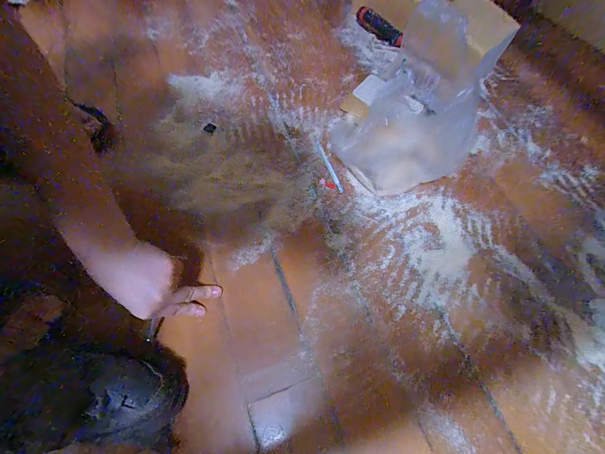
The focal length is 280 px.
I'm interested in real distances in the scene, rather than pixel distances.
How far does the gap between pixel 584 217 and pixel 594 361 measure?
0.210 metres

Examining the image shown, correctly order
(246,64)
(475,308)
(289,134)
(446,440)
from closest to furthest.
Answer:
(446,440), (475,308), (289,134), (246,64)

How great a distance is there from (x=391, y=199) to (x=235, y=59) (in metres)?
0.434

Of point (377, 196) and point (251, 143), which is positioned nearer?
point (377, 196)

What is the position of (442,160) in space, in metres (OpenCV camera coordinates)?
(0.233, -0.111, 0.465)

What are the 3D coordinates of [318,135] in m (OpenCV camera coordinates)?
(0.028, -0.160, 0.490)

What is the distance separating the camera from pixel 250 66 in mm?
556

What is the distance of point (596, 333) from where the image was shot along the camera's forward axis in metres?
0.353

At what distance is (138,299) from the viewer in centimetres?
30.4

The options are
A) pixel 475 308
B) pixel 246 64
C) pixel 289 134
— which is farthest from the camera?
pixel 246 64

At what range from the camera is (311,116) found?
0.507 metres

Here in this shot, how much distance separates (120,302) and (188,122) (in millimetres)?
330

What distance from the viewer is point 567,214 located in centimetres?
42.8

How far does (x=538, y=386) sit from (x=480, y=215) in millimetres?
227

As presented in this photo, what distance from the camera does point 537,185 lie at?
449mm

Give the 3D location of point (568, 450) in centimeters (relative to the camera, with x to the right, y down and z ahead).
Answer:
(29.8, 25.0, 31.2)

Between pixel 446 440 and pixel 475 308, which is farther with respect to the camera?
pixel 475 308

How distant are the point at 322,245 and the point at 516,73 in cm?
51.1

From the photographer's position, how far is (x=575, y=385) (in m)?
0.334

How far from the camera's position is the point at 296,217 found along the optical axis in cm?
42.8

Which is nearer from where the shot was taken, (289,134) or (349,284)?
(349,284)

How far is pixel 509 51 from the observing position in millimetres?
485

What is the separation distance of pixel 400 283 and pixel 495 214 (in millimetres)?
190
